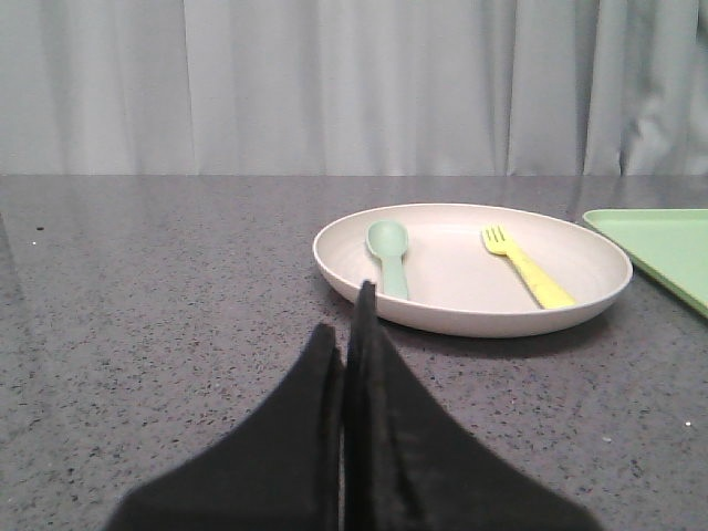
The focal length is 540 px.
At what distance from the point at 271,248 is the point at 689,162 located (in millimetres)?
635

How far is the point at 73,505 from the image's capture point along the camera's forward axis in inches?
8.43

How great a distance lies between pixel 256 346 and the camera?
0.326m

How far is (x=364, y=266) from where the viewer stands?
16.91 inches

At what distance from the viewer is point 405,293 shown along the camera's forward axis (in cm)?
36.5

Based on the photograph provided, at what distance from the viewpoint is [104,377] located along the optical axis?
0.296 meters

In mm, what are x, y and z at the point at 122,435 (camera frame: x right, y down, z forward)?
(-107, 90, 252)

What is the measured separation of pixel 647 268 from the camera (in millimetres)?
423

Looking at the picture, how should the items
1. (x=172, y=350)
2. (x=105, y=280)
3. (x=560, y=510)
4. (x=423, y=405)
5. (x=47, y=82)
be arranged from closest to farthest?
(x=560, y=510)
(x=423, y=405)
(x=172, y=350)
(x=105, y=280)
(x=47, y=82)

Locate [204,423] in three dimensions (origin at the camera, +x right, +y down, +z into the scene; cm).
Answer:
(-7.2, 8.7, 26.0)

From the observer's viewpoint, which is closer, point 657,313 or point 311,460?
point 311,460

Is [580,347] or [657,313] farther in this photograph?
[657,313]

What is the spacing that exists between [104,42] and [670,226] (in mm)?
705

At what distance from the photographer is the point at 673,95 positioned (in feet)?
2.439

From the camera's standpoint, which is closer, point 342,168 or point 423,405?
point 423,405

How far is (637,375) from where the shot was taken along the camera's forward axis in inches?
11.76

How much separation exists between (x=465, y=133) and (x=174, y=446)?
615mm

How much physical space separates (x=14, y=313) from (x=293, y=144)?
45.6cm

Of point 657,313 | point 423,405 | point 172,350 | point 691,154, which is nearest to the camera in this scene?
point 423,405

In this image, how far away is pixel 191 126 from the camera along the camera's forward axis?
75.0cm

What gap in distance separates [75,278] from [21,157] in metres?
0.444

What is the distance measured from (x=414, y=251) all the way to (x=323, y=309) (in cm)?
11.9

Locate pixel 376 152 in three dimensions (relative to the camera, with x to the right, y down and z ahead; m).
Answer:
(0.031, -0.126, 0.767)
